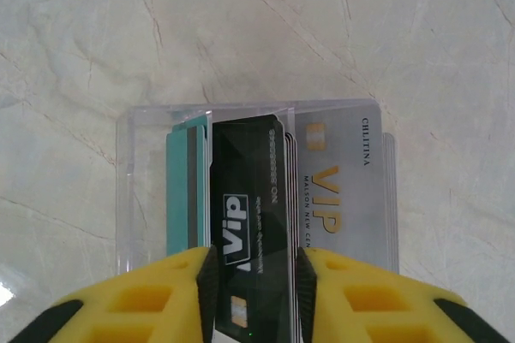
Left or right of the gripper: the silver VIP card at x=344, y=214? Right
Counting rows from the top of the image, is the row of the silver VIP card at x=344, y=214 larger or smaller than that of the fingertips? Smaller
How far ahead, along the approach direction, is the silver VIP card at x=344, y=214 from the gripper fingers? 3.6 cm
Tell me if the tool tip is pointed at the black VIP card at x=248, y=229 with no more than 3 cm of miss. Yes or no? Yes
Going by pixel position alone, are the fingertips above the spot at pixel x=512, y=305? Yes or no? Yes
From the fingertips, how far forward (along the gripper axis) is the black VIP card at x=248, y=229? 3.5 cm
